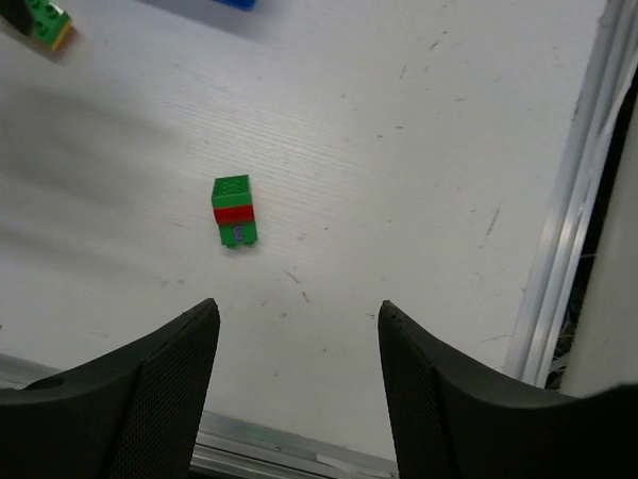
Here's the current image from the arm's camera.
If an object at the centre and the green-and-yellow lego located at (44, 21) were listed from left to right, would the green-and-yellow lego located at (44, 21) be listed before or after the centre object?
A: after
B: before
B
If each half of the frame held a separate inventory, which half's inventory, right or left, would contain the metal rail located at (554, 266)?
A: left
B: right
B
Shifting the metal rail located at (554, 266) which way, right or left in the camera view, would widen the horizontal gap between it and the green-and-yellow lego located at (44, 21)?
A: right
B: left
A
